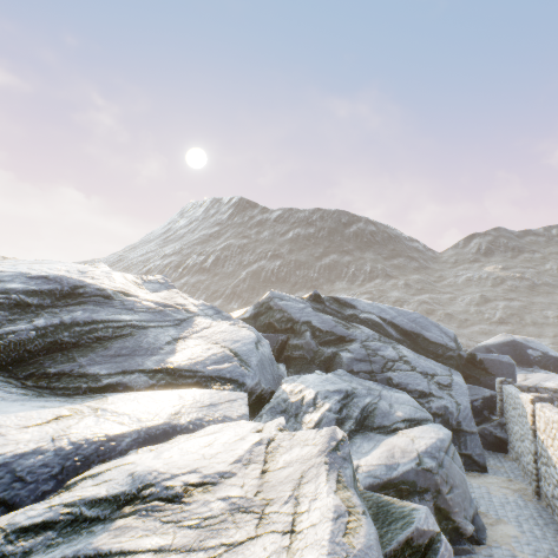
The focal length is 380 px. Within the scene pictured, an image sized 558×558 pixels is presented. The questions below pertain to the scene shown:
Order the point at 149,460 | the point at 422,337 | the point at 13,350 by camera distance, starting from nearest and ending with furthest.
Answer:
1. the point at 149,460
2. the point at 13,350
3. the point at 422,337

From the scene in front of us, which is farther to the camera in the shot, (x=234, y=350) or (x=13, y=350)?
(x=234, y=350)

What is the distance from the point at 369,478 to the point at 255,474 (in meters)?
5.19

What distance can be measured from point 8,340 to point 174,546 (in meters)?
8.44

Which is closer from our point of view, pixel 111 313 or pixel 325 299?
pixel 111 313

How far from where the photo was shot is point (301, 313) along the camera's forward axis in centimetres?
2024

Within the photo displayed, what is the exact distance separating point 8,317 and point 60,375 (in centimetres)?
251

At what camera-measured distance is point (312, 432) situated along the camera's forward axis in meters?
5.61

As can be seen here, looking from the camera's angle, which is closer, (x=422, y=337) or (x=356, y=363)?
(x=356, y=363)

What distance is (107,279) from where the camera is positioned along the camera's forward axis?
1518 cm

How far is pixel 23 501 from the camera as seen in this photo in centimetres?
532

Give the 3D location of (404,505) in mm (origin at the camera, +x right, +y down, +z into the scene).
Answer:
(1766, 3157, 5319)

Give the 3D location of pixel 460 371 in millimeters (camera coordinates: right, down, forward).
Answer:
(9948, 5028, 20083)

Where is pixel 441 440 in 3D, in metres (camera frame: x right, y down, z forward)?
(4.49, 4.43, 10.25)

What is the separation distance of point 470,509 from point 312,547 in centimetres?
883

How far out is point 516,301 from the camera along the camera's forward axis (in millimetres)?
69774

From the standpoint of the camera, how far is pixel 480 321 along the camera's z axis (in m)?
62.4

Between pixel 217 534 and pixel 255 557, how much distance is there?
554 millimetres

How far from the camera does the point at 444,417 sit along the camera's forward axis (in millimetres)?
15140

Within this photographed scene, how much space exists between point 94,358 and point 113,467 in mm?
6053

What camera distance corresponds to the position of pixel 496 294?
2927 inches

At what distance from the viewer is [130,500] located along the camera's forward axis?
4530 millimetres

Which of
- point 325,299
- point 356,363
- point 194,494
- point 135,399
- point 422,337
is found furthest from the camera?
point 325,299
